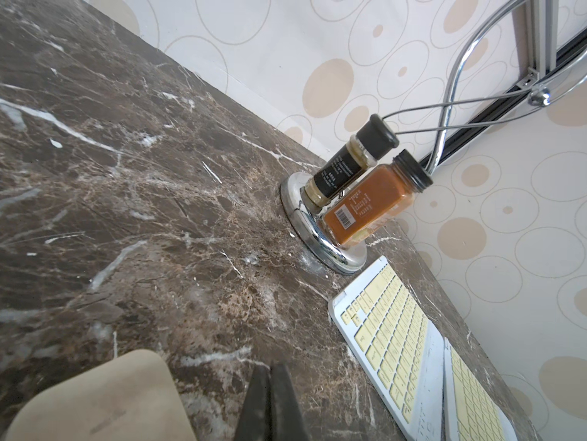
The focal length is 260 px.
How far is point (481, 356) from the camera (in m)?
0.52
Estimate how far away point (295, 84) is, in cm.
46.5
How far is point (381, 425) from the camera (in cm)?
20.6
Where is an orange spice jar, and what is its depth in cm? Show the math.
Pixel: (382, 194)
Edges: (360, 181), (388, 219)
Span in the image = sqrt((388 - 360)**2 + (219 - 181)**2) = 47 px
Real span ~ 4.6 cm
Depth = focal length * real span / span in the image = 260 * 4.6 / 47 = 25.4 cm
